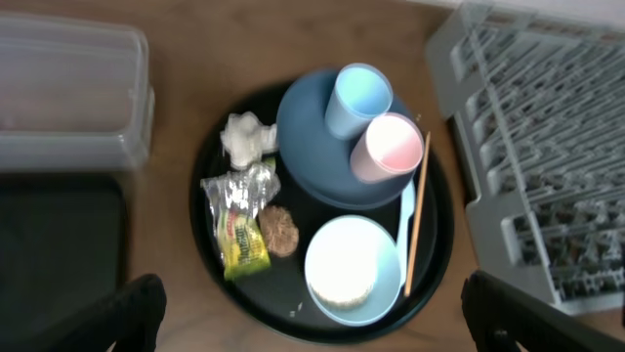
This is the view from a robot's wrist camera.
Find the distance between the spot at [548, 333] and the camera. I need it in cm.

around 6.3 cm

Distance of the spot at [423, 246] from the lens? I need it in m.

around 0.444 m

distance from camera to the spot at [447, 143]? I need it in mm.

around 524 mm

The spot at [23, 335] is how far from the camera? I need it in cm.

around 30.2 cm

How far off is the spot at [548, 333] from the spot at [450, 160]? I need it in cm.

around 48.6 cm

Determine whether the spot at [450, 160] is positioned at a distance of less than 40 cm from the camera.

no

